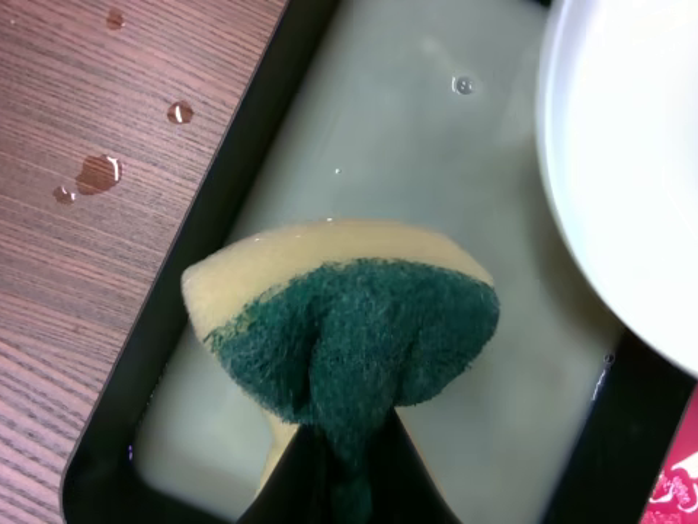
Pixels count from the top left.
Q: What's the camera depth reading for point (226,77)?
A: 199 mm
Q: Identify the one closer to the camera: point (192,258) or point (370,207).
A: Point (192,258)
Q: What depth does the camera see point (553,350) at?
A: 201 mm
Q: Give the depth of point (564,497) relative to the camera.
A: 195 mm
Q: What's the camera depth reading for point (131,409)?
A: 177 mm
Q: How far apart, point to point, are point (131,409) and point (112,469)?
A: 23 mm
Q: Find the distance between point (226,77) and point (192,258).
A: 82 mm
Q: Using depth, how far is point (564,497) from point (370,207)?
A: 146 mm
